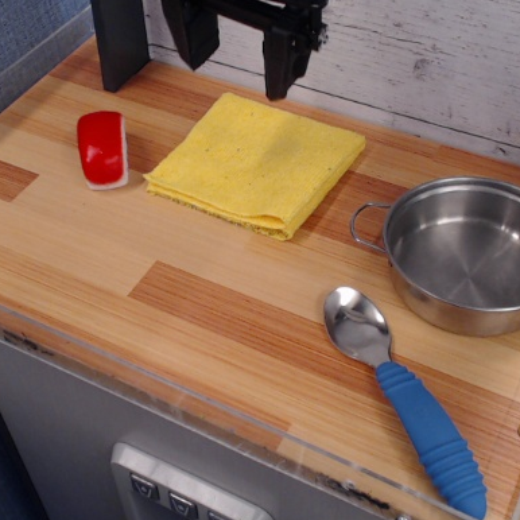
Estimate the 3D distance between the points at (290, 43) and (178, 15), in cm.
6.8
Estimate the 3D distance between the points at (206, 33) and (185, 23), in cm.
2.4
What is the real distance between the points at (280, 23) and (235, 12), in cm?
3.1
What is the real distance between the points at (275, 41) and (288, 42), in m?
0.007
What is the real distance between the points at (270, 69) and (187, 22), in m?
0.054
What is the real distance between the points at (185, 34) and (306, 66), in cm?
6.6
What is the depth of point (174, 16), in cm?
42.7
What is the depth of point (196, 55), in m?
0.451
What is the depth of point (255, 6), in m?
0.409
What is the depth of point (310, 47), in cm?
40.0
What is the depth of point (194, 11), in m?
0.432
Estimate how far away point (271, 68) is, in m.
0.413
